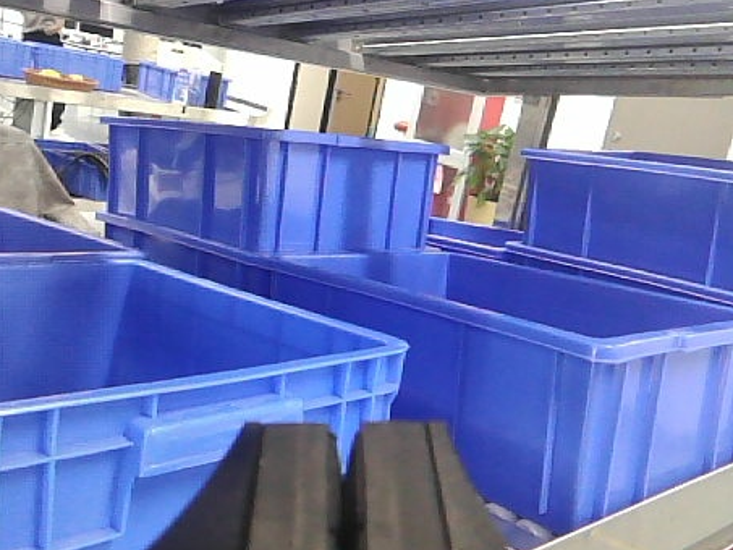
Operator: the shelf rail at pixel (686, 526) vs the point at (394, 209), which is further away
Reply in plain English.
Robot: I think the point at (394, 209).
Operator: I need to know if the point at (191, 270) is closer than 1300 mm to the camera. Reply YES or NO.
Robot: YES.
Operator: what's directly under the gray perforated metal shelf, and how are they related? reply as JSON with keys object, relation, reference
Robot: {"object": "blue plastic bins", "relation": "under", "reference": "gray metal shelf"}
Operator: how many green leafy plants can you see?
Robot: One plant
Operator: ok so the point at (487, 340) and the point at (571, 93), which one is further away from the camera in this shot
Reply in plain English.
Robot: That's the point at (571, 93).
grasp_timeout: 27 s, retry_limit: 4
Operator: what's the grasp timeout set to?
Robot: The grasp timeout is set to 27 s.
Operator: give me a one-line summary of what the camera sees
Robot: A dark gripper points at several blue plastic bins on a metal rack, with a bright indoor space behind them.
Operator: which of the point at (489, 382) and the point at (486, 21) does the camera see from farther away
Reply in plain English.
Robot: The more distant is the point at (486, 21).
